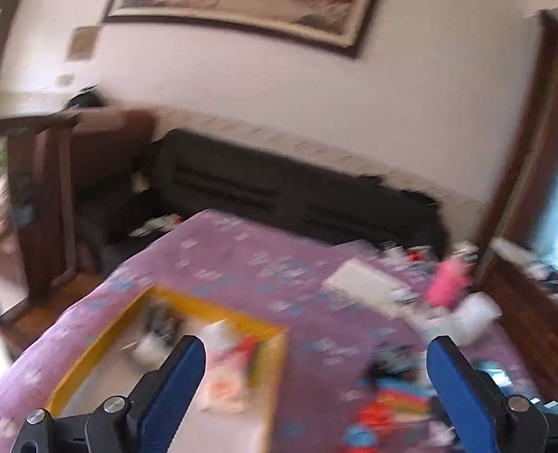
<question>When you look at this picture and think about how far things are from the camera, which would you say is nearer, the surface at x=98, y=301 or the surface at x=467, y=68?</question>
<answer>The surface at x=98, y=301 is the nearer one.</answer>
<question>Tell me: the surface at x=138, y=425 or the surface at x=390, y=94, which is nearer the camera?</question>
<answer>The closer one is the surface at x=138, y=425.</answer>
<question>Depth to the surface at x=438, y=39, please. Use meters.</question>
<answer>I'd say 1.56 meters.</answer>
